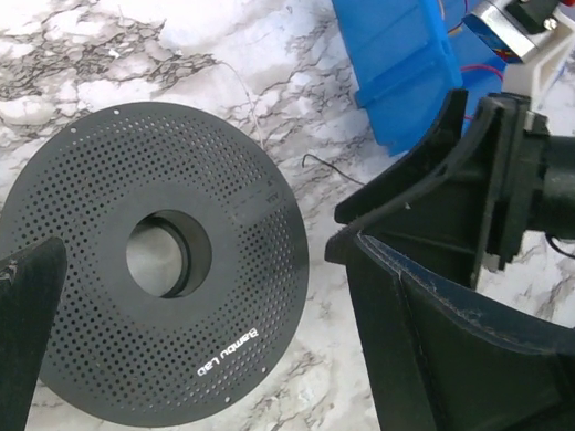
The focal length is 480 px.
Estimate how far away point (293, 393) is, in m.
0.38
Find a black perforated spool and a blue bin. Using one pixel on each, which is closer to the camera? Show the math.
Black perforated spool: pixel (149, 158), depth ~ 30.4 cm
Blue bin: pixel (410, 59), depth ~ 40.0 cm
Depths: 30.4 < 40.0
Answer: black perforated spool
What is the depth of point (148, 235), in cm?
35.7
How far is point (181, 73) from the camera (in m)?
0.40
